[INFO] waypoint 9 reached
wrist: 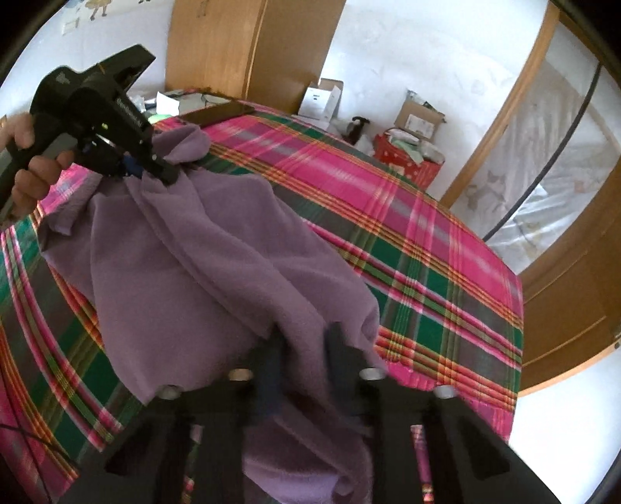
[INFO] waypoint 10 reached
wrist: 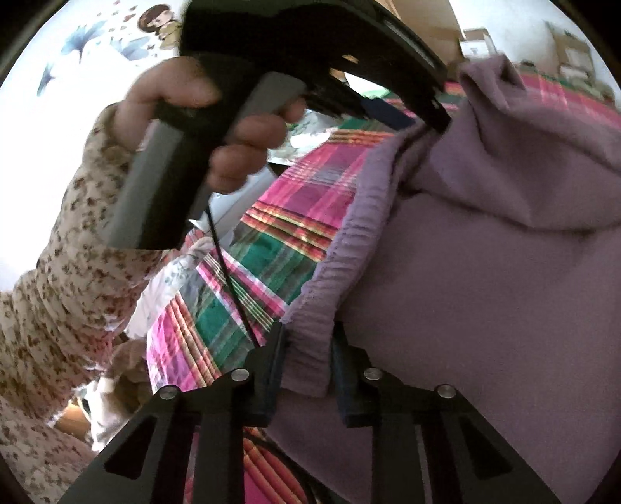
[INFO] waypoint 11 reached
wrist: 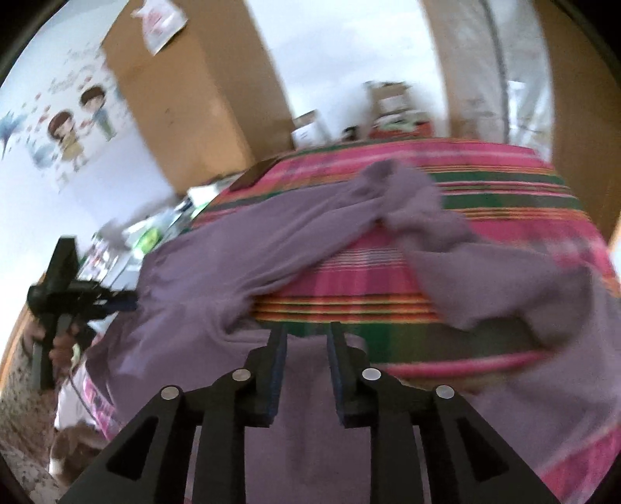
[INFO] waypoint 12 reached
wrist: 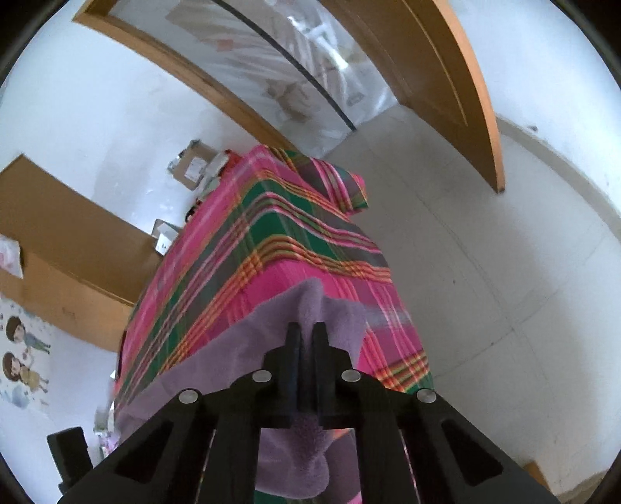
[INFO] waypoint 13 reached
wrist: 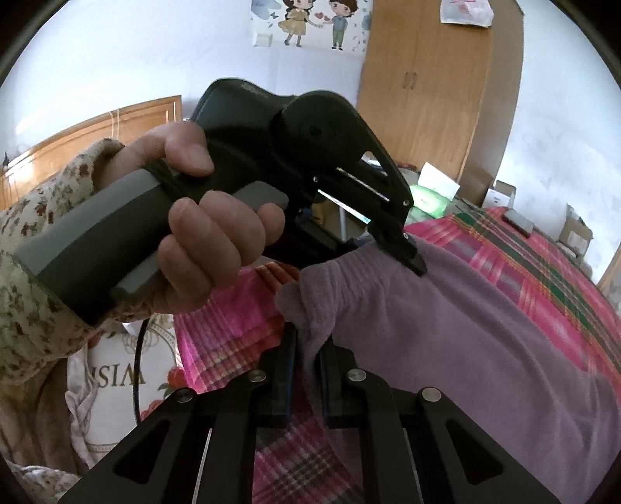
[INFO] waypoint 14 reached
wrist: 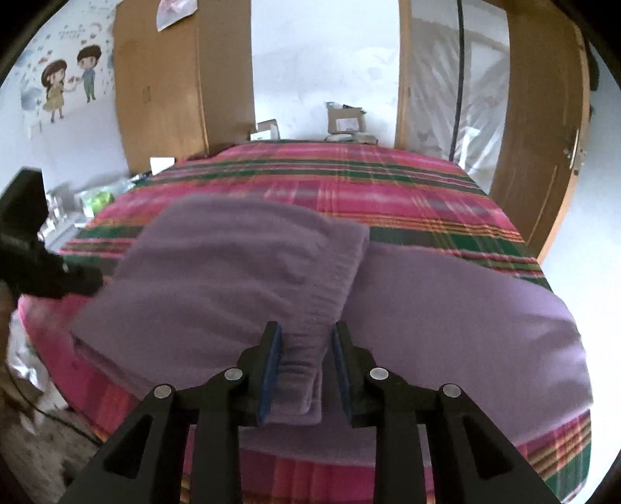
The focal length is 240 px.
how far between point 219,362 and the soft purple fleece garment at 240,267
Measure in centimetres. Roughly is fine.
About 7 cm
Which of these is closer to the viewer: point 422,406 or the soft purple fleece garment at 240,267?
Point 422,406
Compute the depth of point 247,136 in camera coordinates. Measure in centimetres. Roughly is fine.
About 139 cm
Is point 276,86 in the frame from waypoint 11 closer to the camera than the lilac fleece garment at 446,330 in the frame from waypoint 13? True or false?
False
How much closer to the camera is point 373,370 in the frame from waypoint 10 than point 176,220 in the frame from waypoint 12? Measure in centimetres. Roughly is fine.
127 cm
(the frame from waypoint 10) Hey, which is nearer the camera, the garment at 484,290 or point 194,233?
The garment at 484,290
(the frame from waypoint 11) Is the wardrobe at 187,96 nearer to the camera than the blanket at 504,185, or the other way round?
The blanket
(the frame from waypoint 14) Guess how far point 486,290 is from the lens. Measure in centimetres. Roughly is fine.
About 16 cm
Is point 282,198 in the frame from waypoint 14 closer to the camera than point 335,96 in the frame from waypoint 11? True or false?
True
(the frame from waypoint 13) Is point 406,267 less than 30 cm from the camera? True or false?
True
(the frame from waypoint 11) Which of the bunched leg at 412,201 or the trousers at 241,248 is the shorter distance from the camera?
The bunched leg
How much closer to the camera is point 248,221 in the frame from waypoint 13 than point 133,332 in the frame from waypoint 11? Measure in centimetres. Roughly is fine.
18 cm
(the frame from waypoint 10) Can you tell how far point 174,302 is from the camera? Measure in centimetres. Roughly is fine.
About 26 cm
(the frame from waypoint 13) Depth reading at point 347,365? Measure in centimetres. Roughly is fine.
About 8 cm
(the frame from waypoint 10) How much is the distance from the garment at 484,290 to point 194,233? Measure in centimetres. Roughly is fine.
About 104 cm
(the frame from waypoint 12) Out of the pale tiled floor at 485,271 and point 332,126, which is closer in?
The pale tiled floor at 485,271
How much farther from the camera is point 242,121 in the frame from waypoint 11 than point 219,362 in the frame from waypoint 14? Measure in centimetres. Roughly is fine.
87 cm
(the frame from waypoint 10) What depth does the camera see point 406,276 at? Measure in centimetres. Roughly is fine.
About 13 cm
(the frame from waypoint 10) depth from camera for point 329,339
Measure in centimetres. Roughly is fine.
About 11 cm
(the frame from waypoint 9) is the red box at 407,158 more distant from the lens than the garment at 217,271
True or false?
True
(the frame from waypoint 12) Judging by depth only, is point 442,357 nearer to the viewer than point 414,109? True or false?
True
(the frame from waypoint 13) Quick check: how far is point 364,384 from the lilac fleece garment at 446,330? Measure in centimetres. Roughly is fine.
About 9 cm
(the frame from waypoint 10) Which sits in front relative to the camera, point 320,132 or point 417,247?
Point 417,247
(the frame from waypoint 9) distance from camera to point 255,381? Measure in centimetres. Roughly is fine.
About 7 cm
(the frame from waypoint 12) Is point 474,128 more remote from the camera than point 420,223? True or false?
False
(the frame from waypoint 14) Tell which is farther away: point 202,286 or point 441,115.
Point 441,115
